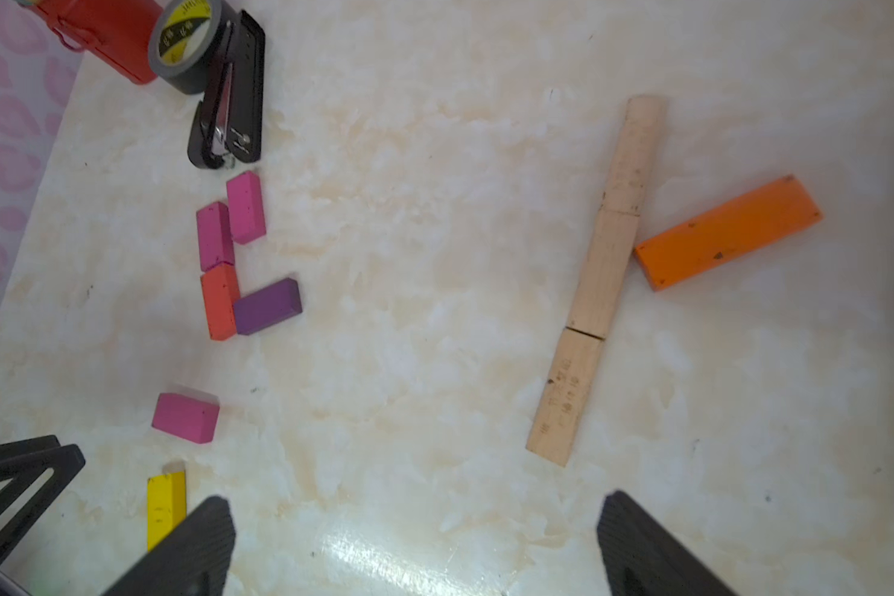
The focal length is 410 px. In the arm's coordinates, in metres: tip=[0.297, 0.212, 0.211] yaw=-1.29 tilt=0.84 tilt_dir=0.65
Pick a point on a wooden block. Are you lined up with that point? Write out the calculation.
Wooden block: pixel (580, 350)
Going straight down, the gripper lands at: (518, 460)
Error right in the image ≈ 0.044 m
Error up in the image ≈ 0.062 m
Image right, in the arm's axes = (cos(yaw), sin(yaw)) = (cos(-1.29), sin(-1.29)) = (0.277, -0.961)
Image up, in the arm's axes = (-sin(yaw), cos(yaw)) = (0.961, 0.277)
Move = error right · image right + error up · image up = 0.044 · (0.277, -0.961) + 0.062 · (0.961, 0.277) = (0.072, -0.025) m
Target = tip + move = (0.297, 0.212) + (0.072, -0.025) = (0.369, 0.187) m
Distance to move = √(0.072² + (-0.025)²) = 0.076 m
Lined up (within 0.02 m)? 0.076 ≥ 0.02, so no
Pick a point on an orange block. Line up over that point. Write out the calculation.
Orange block: pixel (773, 212)
Going straight down, the gripper lands at: (518, 460)
Error right in the image ≈ 0.153 m
Error up in the image ≈ 0.130 m
Image right, in the arm's axes = (cos(yaw), sin(yaw)) = (cos(-1.29), sin(-1.29)) = (0.277, -0.961)
Image up, in the arm's axes = (-sin(yaw), cos(yaw)) = (0.961, 0.277)
Move = error right · image right + error up · image up = 0.153 · (0.277, -0.961) + 0.130 · (0.961, 0.277) = (0.167, -0.111) m
Target = tip + move = (0.297, 0.212) + (0.167, -0.111) = (0.464, 0.101) m
Distance to move = √(0.167² + (-0.111)²) = 0.201 m
Lined up already (within 0.02 m)? 0.201 ≥ 0.02, so no
